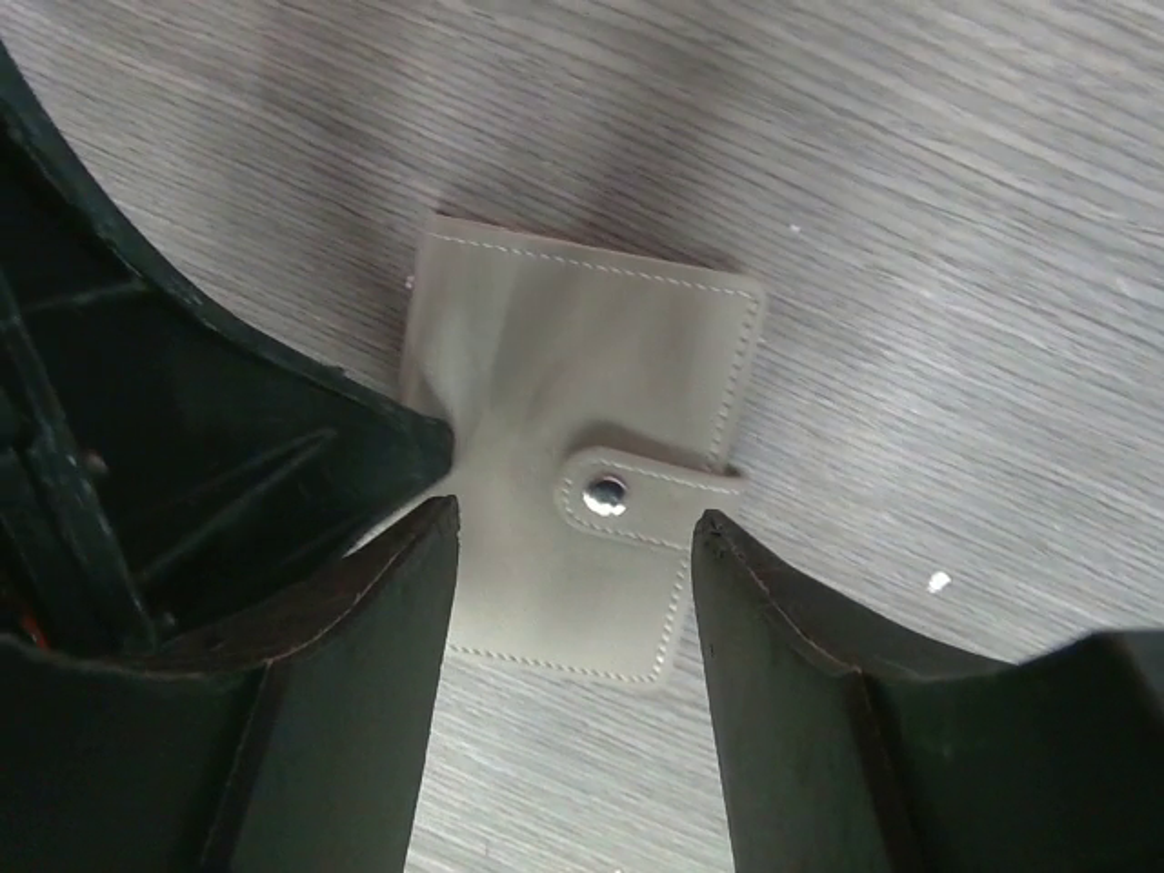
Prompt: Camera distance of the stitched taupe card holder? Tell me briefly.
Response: Roughly 0.171 meters.

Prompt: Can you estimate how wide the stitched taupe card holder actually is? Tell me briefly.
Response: Somewhere near 0.071 meters.

